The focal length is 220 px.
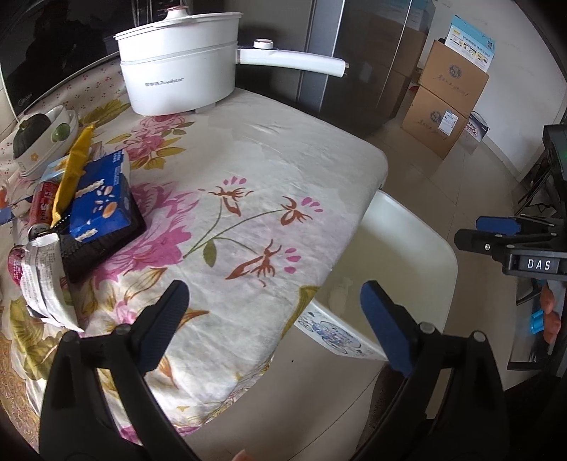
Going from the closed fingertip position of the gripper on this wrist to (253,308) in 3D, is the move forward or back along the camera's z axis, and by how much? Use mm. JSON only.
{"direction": "forward", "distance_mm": 35}

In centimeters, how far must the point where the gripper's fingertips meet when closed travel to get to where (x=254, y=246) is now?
7.1

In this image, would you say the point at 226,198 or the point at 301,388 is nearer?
the point at 226,198

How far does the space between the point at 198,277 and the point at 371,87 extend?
0.708 m

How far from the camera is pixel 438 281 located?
285mm

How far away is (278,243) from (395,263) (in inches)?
12.08

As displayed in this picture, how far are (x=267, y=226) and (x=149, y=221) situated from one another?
0.409 ft

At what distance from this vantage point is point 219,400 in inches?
5.13

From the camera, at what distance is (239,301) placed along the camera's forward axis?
168 mm

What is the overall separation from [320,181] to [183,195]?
0.160m

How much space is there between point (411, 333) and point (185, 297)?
4.27 inches

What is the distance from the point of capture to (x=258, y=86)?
0.529 metres

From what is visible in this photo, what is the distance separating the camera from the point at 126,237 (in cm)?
18.2

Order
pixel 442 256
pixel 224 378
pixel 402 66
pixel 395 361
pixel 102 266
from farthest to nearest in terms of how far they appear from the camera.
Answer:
pixel 402 66
pixel 442 256
pixel 102 266
pixel 224 378
pixel 395 361

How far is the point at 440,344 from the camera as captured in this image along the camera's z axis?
0.053 metres

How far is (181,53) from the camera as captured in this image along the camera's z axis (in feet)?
0.729

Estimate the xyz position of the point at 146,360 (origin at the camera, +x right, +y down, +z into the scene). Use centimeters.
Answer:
(-4.8, 5.2, 6.0)

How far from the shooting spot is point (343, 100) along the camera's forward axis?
19.10 inches

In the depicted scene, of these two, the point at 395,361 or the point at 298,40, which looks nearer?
the point at 395,361

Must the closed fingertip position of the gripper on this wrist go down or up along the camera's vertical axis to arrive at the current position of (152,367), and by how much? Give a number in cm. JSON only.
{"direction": "down", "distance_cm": 2.2}

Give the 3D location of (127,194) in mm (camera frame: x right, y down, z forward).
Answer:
(-134, -27, 167)

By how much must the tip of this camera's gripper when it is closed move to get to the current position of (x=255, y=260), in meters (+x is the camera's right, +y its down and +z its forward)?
(-0.016, -0.002, 0.060)

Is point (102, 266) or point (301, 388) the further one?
point (301, 388)

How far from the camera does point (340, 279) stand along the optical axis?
0.465 metres

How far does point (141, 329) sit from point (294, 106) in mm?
554

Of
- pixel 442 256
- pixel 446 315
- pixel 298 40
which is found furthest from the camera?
pixel 298 40

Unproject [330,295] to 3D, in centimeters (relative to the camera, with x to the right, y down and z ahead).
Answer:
(12.5, 15.9, 45.4)
